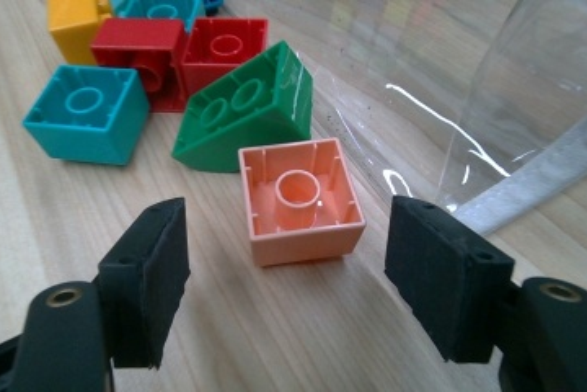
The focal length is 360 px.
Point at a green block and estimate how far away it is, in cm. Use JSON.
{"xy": [248, 111], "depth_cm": 11.8}
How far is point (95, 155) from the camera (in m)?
0.13
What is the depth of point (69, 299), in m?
0.06
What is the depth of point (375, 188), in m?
0.13
